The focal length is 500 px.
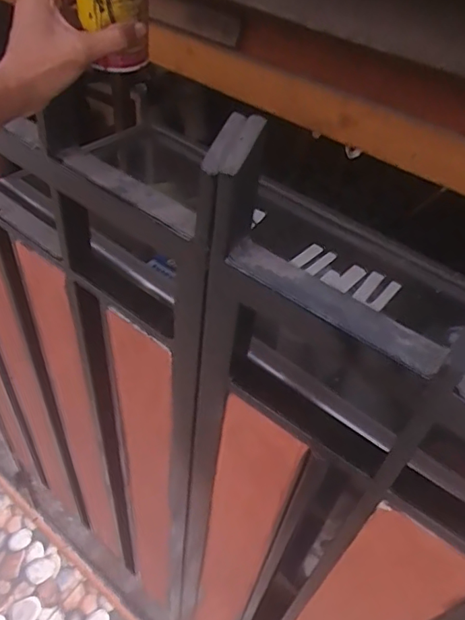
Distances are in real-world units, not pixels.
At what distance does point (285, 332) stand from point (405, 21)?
0.561 metres

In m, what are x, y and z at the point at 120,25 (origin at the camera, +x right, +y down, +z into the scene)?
(-0.086, -0.219, 0.387)

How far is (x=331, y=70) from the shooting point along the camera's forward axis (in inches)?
19.52

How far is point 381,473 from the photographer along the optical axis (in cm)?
40.6

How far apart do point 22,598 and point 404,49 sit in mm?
1979

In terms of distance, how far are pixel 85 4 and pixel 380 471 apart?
43.1 centimetres

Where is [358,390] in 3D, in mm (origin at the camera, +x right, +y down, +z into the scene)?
(239, 153, 959)

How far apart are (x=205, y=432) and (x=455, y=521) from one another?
331 mm

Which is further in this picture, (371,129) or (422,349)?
(371,129)

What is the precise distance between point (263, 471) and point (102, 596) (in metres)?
1.508

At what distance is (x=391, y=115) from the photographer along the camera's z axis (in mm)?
496

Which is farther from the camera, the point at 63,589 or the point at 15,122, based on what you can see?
the point at 63,589

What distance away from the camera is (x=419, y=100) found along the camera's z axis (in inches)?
18.35

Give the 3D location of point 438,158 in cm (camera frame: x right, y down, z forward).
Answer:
(20.1, -14.8, 49.3)

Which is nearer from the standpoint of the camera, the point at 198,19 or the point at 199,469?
the point at 198,19

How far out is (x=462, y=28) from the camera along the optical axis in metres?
0.337

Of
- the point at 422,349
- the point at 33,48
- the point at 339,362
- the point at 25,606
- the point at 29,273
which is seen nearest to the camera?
the point at 422,349

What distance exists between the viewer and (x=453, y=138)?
1.560 feet

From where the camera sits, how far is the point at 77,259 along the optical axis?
56.2 cm

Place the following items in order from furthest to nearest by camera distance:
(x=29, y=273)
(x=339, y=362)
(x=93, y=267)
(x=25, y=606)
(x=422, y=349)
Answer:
(x=25, y=606)
(x=339, y=362)
(x=29, y=273)
(x=93, y=267)
(x=422, y=349)

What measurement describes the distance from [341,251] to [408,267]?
115 mm

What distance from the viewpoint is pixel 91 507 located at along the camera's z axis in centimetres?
136.8

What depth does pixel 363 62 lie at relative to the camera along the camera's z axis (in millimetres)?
465
